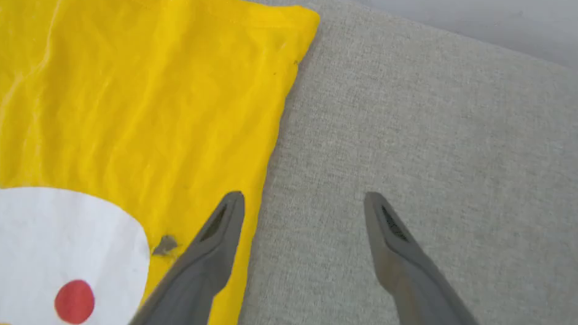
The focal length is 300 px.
> Estimate how far from the lens the point at (x=497, y=282) is.
Approx. 142 mm
> Is the point at (x=575, y=34) or the point at (x=538, y=258) the nearer one?
The point at (x=538, y=258)
> Checking: how far is the point at (x=495, y=187) from my camera right now?
Approx. 158 mm
> i need the depth for the point at (x=242, y=165)
Approx. 174 mm
